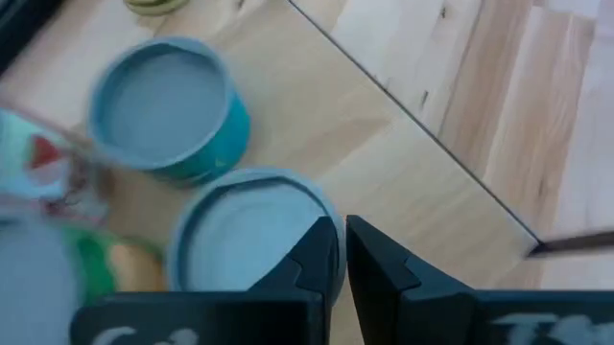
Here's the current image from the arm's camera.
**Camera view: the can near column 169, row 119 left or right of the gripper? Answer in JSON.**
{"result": "left"}

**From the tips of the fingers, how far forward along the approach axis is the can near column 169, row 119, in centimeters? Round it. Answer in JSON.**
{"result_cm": 4}

